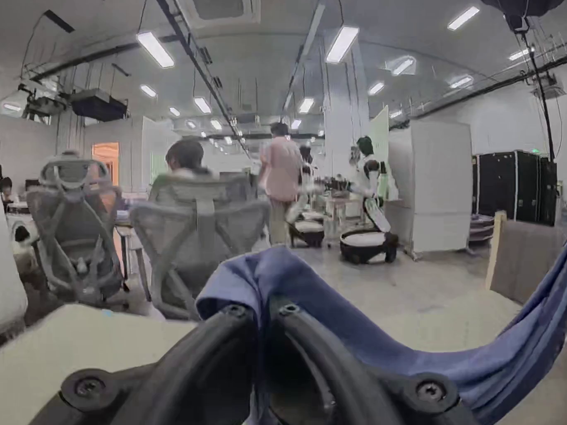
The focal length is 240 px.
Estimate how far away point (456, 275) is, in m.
1.81
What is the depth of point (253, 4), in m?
2.29
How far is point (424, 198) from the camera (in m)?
2.46
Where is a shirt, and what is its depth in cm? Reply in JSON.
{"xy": [281, 158], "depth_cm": 264.6}
